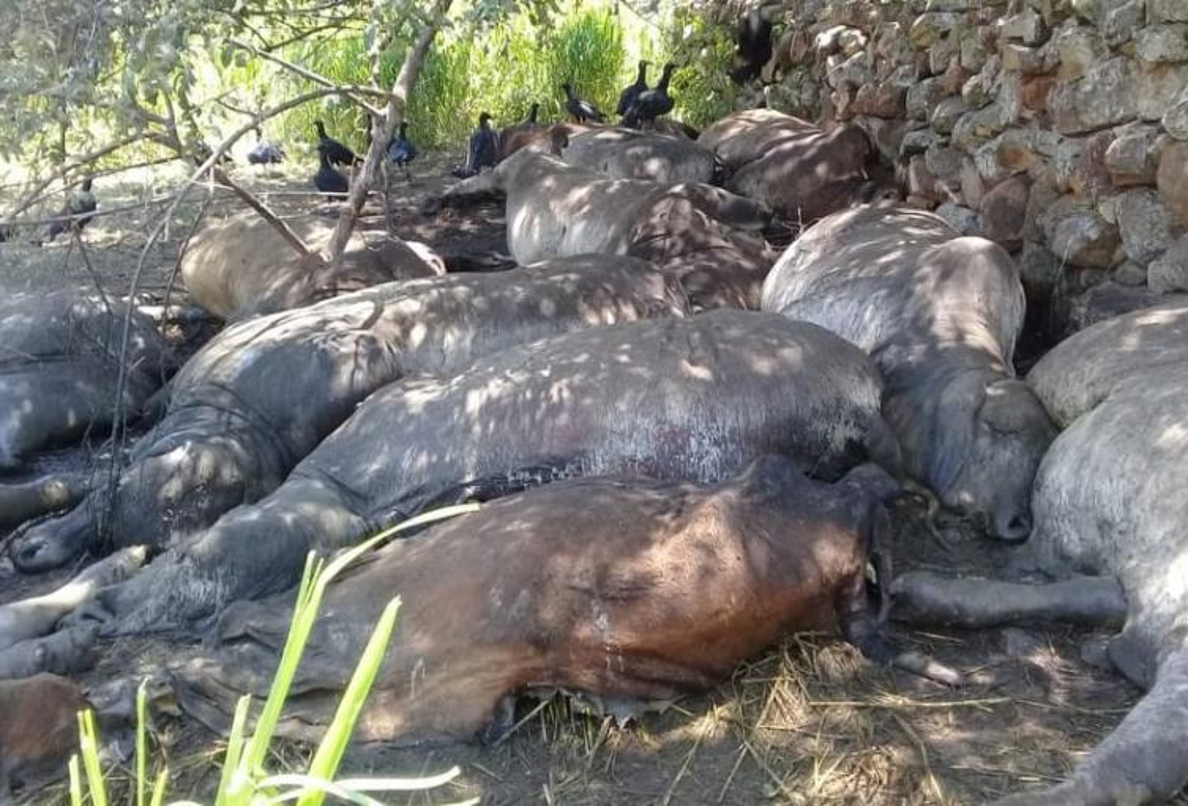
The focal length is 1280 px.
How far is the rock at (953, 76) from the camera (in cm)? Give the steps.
Opposite edges: (962, 65), (944, 91)
Actual size ~ 16.9 cm
Size in the image = sqrt((962 - 944)**2 + (91 - 65)**2) = 32 px
Distance = focal length * actual size / size in the image = 1280 * 16.9 / 32 = 676.0 cm
